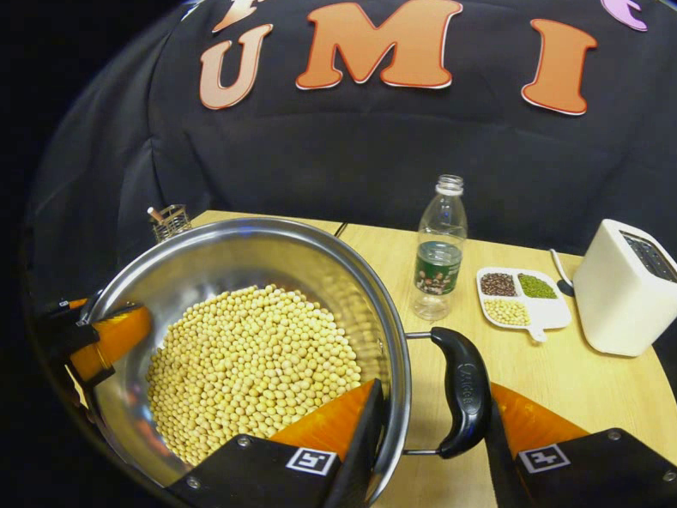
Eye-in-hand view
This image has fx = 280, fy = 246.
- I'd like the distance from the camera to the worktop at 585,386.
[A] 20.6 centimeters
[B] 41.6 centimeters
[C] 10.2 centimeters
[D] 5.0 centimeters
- A
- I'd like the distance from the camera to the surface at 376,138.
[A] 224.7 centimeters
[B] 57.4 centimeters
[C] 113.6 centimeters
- B
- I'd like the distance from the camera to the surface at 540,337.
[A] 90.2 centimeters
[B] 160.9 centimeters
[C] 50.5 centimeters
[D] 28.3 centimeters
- D
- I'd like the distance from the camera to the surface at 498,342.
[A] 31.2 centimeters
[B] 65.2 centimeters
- A
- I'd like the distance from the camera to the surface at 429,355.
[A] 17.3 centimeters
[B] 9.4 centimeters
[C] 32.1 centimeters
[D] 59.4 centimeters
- C
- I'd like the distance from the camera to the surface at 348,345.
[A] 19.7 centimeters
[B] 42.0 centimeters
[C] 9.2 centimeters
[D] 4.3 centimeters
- A
